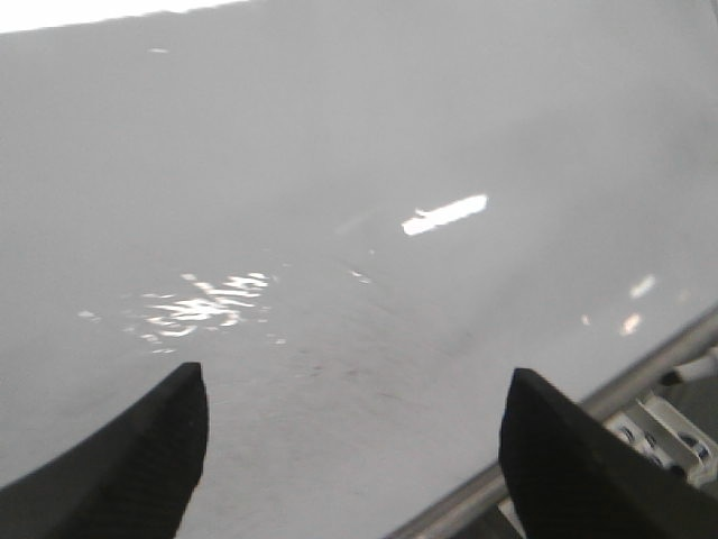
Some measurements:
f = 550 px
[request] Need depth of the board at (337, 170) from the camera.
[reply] Roughly 273 mm
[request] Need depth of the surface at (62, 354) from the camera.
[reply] Roughly 211 mm
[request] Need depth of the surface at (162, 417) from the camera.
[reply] Roughly 88 mm
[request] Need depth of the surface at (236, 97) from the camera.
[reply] Roughly 251 mm
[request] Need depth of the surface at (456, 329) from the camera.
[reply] Roughly 298 mm
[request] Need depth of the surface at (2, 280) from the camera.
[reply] Roughly 204 mm
